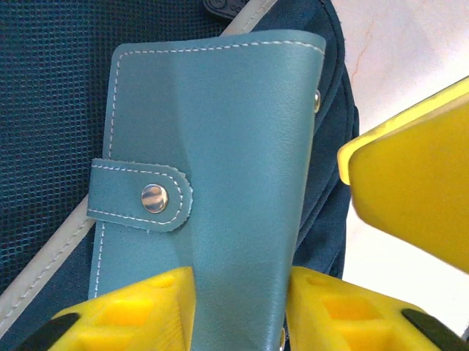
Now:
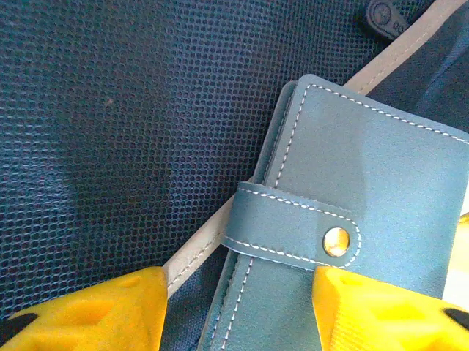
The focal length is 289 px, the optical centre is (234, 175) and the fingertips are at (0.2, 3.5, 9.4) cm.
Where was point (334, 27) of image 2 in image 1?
[178, 15]
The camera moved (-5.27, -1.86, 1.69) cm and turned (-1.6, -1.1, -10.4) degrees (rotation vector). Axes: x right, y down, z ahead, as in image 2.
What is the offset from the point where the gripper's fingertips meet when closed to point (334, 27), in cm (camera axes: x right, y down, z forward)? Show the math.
Same point in image 1: (178, 15)
Lens distortion: small
With the camera's turn undone = (178, 15) rotated by (1.6, 1.1, 10.4) degrees = (214, -2)
Disparity in x = 214 − 334 = -120 px
Pixels from centre = 214 − 234 = -20 px
Depth = (focal length × move right − pixels from centre × move ahead) ÷ disparity = (289 × (-5.27) − (-20) × 1.69) ÷ (-120) = (-1523.03 − (-33.8)) ÷ (-120) = -1489.23 ÷ (-120) = 12.4 cm
Right of the camera = (x − centre x) × depth ÷ focal length = (334 − 234) × 12.4 ÷ 289 = 4.3 cm
Down from the camera = (y − centre y) × depth ÷ focal length = (27 − 175) × 12.4 ÷ 289 = -6.4 cm
From the fingertips = (right, down, depth) − fingertips = (4.3, -6.4, 12.4) − (0.2, 3.5, 9.4) = (4.1, -9.9, 3.0) cm
Between the fingers? no
